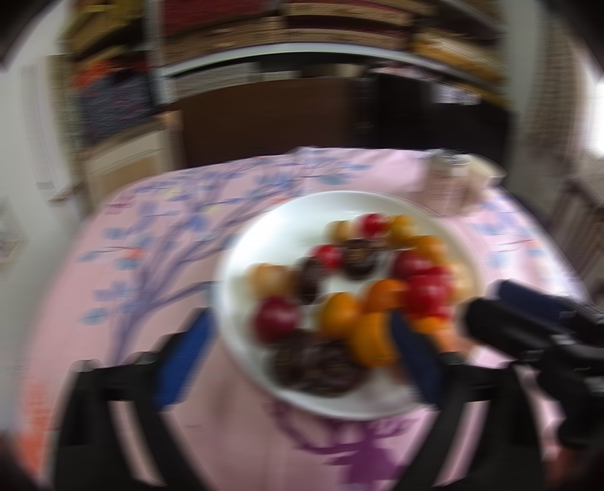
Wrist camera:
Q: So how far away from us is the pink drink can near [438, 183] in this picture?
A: Approximately 272 mm.
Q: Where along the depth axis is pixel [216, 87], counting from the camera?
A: Approximately 805 mm.
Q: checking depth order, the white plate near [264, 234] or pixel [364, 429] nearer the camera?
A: Pixel [364, 429].
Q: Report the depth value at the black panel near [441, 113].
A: Approximately 785 mm.
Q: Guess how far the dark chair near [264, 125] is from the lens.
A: Approximately 898 mm.
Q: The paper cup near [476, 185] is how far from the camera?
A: Approximately 260 mm.
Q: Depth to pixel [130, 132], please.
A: Approximately 770 mm.
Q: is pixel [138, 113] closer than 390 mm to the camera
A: No.
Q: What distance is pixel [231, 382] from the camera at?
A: Approximately 160 mm.
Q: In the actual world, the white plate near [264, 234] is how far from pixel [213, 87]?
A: Approximately 956 mm.
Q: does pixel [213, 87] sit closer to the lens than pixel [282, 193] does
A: No.
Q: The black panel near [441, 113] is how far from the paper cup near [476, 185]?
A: Approximately 840 mm.
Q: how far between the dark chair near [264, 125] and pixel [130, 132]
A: Approximately 648 mm.
